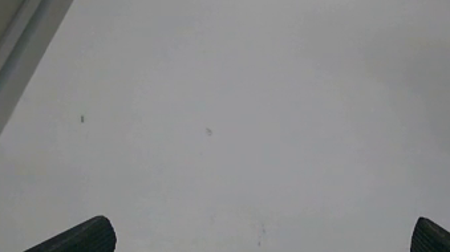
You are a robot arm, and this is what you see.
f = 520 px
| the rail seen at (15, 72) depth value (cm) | 43.4 |
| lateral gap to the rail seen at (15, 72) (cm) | left: 21.8 |
